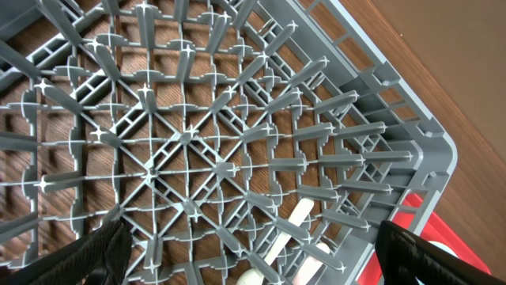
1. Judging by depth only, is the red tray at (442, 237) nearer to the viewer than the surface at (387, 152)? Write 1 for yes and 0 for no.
0
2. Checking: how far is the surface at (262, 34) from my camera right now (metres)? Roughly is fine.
0.36m
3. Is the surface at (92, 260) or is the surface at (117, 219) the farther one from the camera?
The surface at (117, 219)
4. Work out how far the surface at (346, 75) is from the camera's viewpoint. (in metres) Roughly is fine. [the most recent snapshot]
0.35m
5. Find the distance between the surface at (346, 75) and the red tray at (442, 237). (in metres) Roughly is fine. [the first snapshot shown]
0.33m
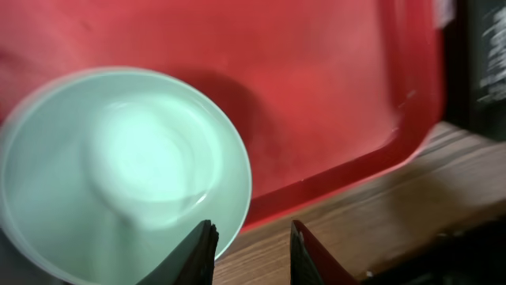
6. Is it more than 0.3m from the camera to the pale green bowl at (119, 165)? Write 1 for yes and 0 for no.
0
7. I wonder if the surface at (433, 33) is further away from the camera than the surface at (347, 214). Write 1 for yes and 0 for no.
0
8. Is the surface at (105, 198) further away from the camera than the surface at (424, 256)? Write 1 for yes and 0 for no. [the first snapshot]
1
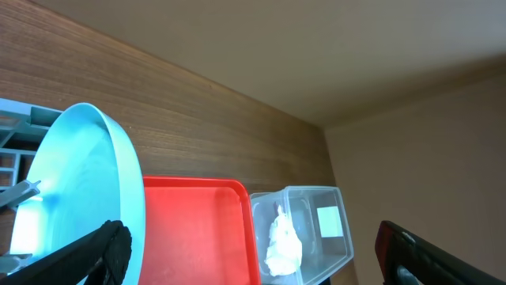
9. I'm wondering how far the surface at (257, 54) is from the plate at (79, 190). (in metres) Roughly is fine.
0.38m
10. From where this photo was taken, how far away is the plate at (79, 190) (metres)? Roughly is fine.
0.20m
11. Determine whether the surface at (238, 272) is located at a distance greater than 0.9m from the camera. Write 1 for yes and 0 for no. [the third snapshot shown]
0
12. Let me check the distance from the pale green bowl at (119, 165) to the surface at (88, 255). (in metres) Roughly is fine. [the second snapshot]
0.06m
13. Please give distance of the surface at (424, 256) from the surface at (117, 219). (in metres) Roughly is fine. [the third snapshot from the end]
0.28m
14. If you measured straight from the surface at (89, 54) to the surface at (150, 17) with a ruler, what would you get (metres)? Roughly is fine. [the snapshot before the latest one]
0.04m
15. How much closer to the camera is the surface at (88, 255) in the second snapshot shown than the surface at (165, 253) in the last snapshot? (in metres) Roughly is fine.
0.19m
